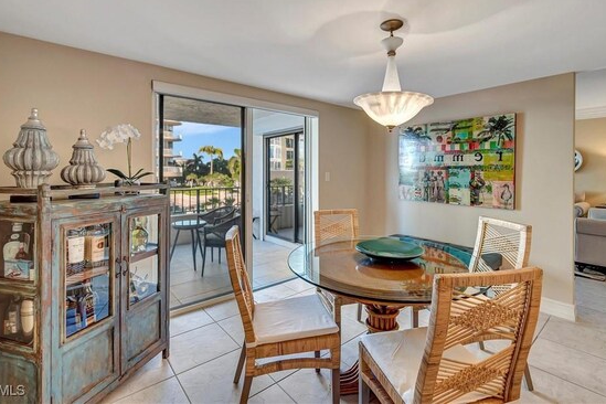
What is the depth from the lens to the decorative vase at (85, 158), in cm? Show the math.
Edge pixels: (82, 129), (82, 187)
Real size parallel to the image plane ≈ 33.4 cm
Size in pixels = 187 - 129 = 58 px
Focal length ≈ 290 px
Distance from the camera = focal length · real size / size in pixels = 290 · 33.4 / 58 = 167.0 cm
